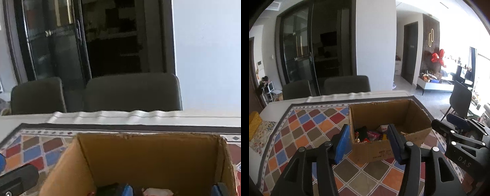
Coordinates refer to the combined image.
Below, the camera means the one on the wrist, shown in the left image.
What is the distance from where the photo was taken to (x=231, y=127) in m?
0.53

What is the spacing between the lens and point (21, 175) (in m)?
0.13

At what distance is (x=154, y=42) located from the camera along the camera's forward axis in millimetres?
1528

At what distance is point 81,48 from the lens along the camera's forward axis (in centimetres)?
165.5

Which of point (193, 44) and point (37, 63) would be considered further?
point (37, 63)

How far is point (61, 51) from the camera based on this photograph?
1.78 m

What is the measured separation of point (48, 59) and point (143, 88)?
141.7cm

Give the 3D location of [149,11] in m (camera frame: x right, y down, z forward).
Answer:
(0.184, -0.659, 1.455)

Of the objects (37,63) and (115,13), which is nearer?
(37,63)

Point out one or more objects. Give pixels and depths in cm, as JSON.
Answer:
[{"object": "open cardboard box", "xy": [149, 156], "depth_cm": 30.7}]

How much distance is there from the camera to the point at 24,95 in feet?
3.34

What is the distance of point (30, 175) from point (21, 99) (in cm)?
99.8

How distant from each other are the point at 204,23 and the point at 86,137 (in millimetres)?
1159

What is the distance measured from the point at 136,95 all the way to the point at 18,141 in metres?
0.47

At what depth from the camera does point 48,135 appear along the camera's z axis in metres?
0.69

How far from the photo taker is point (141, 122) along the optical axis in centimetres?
64.3

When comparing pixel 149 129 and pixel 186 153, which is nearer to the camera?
pixel 186 153

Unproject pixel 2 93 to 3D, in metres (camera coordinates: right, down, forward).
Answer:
(-1.306, -0.107, 2.005)
